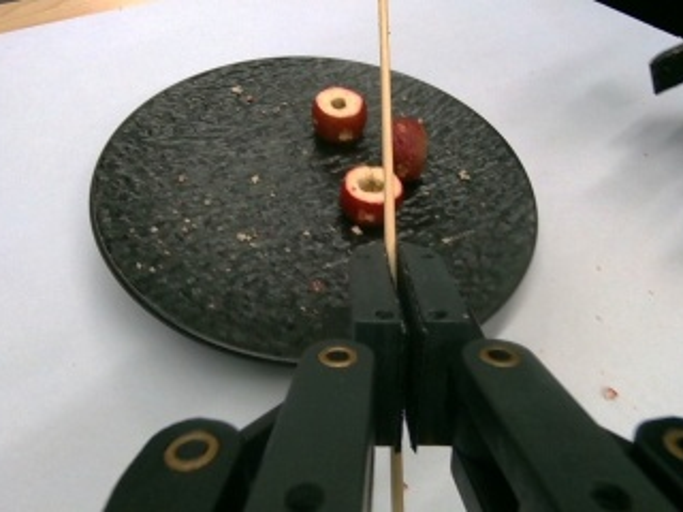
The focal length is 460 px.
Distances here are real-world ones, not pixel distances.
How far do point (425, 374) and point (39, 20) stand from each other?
1.338 feet

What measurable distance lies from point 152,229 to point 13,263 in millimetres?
64

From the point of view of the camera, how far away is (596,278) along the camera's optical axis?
9.00 inches

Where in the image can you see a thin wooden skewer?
(385, 118)

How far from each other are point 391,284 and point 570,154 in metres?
0.253

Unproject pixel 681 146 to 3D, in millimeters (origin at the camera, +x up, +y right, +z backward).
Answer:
(74, 229, -308)

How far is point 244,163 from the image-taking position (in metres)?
0.239

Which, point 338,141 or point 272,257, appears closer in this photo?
point 272,257

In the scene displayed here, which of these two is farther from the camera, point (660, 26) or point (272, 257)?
point (660, 26)

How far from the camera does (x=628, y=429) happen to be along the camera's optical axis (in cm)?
18.1

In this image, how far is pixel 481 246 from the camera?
8.34 inches

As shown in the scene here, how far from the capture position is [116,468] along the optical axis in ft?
0.507

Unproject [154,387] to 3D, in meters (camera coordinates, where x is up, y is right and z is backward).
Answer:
(-0.049, -0.070, -0.173)

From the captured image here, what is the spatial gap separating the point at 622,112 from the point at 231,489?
0.371 m

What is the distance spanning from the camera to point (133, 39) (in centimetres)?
32.1

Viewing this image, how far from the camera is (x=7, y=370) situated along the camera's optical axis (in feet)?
0.564

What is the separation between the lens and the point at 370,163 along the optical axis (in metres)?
0.251

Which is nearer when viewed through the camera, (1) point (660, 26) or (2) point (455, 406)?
(2) point (455, 406)
